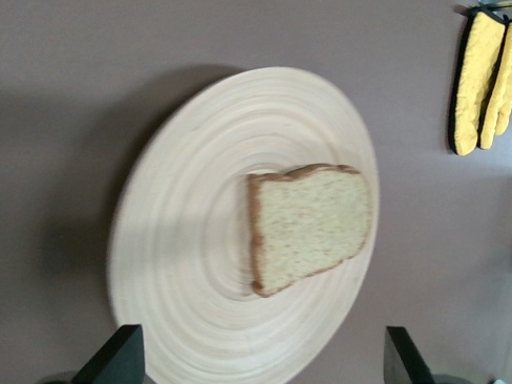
required lateral move for the round beige wooden plate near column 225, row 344: Left
the round beige wooden plate offset from the gripper tips along pointing direction: 20.2 cm
